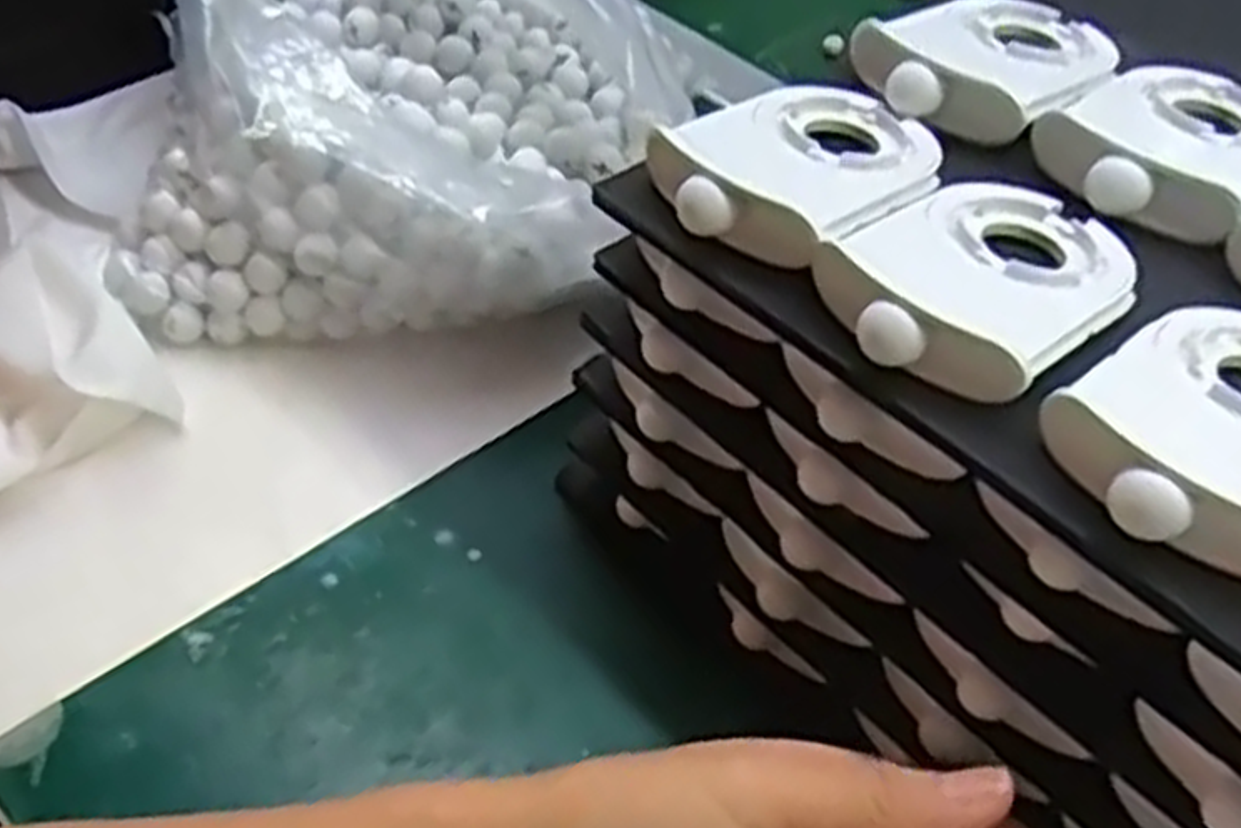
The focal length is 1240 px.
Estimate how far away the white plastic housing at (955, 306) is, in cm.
30.5
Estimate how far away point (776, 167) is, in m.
0.327
